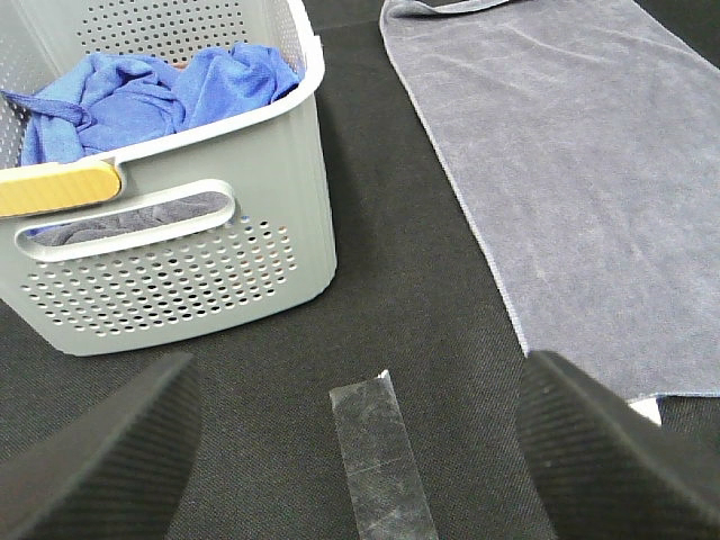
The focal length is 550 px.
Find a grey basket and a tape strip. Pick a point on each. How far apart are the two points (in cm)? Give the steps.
Grey basket: pixel (180, 271), depth ~ 36.0 cm
Tape strip: pixel (380, 455), depth ~ 35.4 cm
Offset in the image plane ~ 17.4 cm
Depth offset = 36.0 - 35.4 = 0.6 cm
Total distance = sqrt(offset in the image plane**2 + depth offset**2) = sqrt(17.4**2 + 0.6**2) = 17.4 cm
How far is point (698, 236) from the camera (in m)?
0.443
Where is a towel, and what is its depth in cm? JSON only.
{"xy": [574, 191], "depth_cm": 48.8}
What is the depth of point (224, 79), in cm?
49.5
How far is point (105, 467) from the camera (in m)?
0.078
